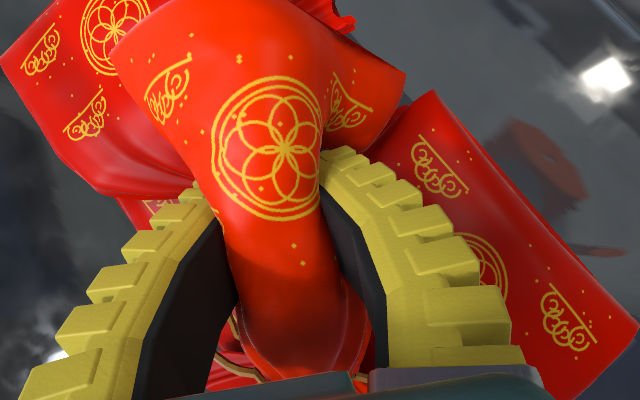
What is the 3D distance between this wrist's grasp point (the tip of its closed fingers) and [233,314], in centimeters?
7.3

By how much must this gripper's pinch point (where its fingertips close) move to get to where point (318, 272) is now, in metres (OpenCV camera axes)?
(0.012, 0.019, -0.031)

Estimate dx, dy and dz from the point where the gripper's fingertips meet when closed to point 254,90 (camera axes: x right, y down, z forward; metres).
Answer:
(-0.004, -0.027, -0.038)

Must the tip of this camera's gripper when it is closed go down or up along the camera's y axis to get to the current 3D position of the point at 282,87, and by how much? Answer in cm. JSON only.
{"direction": "up", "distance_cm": 2.8}

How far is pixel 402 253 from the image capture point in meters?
0.083

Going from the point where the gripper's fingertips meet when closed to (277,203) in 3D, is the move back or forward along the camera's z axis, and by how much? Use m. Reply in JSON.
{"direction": "back", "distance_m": 0.035}

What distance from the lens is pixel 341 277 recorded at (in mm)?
121

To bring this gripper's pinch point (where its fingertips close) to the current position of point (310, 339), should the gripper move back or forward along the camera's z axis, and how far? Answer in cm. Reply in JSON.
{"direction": "back", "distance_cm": 2.3}

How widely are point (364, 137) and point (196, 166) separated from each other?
0.198 feet

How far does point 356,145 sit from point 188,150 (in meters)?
0.058

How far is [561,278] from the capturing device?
15.2 cm

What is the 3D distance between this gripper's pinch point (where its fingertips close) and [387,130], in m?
0.054

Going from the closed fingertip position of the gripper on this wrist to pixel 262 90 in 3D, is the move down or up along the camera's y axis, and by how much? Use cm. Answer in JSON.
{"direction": "up", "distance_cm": 2.7}

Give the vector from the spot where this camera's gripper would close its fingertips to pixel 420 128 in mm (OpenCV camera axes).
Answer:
(52, -28, 22)

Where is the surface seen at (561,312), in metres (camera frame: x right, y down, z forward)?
(0.088, 0.041, 0.150)

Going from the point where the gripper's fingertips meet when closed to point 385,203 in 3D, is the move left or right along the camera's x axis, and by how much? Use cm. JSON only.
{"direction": "right", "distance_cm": 2.8}

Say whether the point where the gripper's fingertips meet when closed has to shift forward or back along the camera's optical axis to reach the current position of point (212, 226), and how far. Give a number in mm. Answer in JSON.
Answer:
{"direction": "back", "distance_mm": 30}

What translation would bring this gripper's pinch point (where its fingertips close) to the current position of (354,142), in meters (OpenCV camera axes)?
(0.024, -0.020, 0.001)

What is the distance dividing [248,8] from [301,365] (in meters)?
0.102

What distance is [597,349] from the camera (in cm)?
15.2
